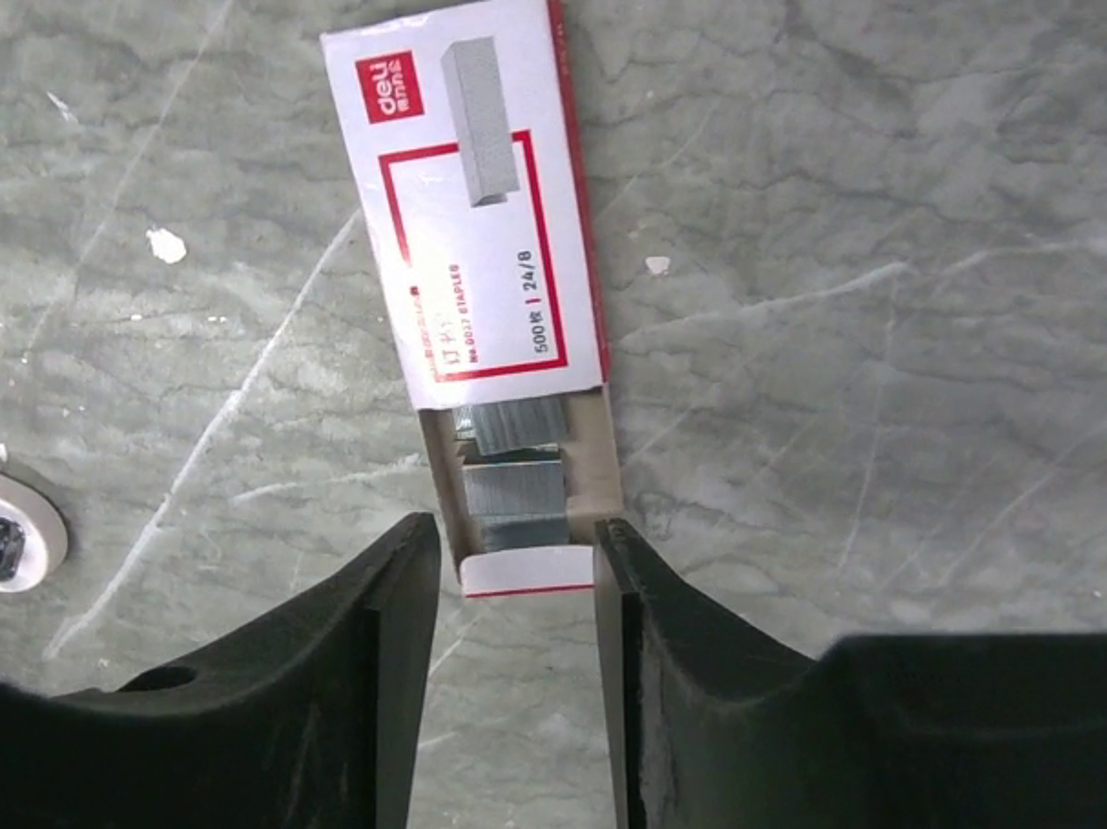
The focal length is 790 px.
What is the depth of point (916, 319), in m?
0.154
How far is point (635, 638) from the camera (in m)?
0.089
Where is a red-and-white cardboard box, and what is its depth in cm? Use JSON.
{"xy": [453, 86], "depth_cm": 12.9}
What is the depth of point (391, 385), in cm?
16.7
